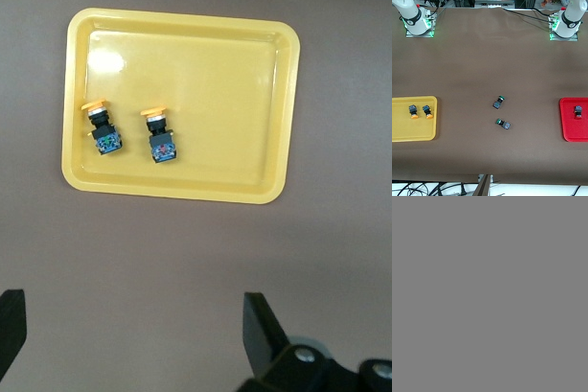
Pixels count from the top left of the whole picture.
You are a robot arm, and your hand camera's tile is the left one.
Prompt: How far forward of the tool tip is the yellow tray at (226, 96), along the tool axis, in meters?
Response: 0.417

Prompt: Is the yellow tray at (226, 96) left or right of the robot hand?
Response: right

